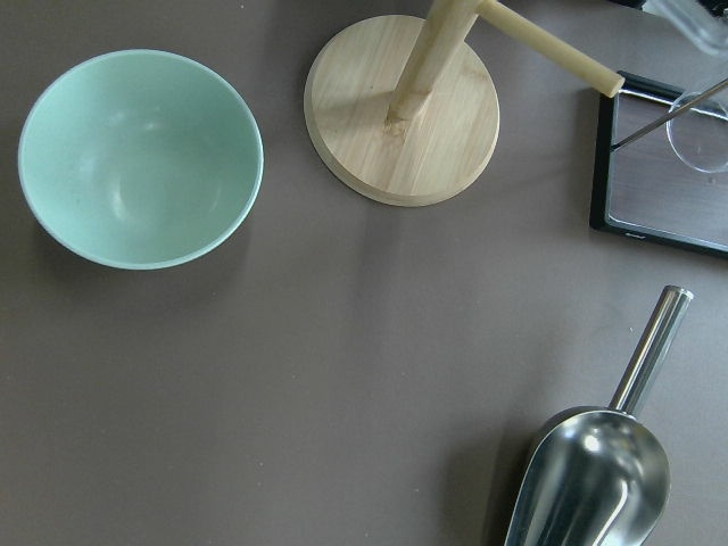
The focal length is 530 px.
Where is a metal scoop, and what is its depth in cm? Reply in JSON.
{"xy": [595, 488], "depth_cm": 35.3}
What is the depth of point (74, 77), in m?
0.307
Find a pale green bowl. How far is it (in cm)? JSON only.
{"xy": [140, 154], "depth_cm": 35.0}
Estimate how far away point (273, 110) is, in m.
0.385
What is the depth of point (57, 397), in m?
0.326
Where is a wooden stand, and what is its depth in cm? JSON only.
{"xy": [403, 118], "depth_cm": 38.7}
